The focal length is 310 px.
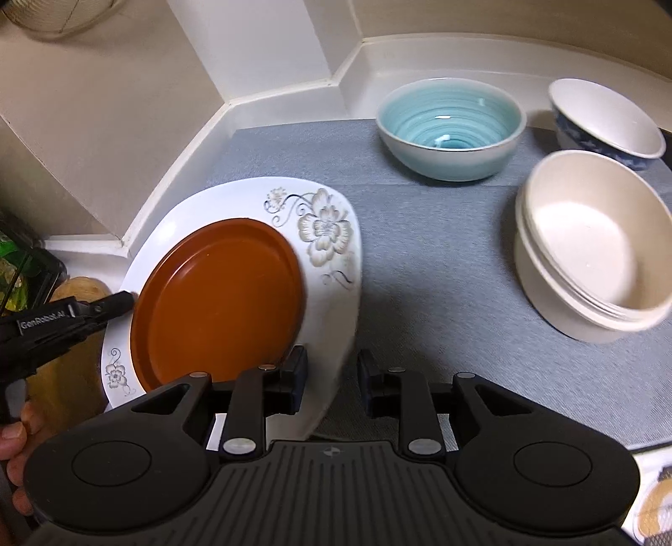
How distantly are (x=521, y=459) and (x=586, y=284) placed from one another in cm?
16.6

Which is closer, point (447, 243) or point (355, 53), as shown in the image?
point (447, 243)

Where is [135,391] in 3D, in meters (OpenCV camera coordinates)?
(-0.138, 0.076, 0.180)

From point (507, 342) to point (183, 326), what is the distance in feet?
0.699

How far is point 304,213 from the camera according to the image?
209 mm

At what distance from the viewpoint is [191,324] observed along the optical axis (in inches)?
8.17

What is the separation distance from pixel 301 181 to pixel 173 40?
240 millimetres

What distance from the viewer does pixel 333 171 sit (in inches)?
10.31

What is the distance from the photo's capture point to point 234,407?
73 millimetres

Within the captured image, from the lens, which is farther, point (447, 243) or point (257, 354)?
point (447, 243)

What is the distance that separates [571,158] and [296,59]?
0.270 meters

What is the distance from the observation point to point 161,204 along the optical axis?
0.862 feet

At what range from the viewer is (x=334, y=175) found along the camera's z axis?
260 mm

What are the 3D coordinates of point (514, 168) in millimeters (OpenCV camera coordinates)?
(147, -92, 210)

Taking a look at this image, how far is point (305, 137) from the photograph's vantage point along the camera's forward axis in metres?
0.293

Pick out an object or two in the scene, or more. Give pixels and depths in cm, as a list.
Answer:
- grey mat (419, 252): 20.3 cm

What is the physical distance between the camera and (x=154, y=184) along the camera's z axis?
0.864 feet

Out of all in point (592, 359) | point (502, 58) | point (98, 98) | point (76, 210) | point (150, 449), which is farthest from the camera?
point (502, 58)
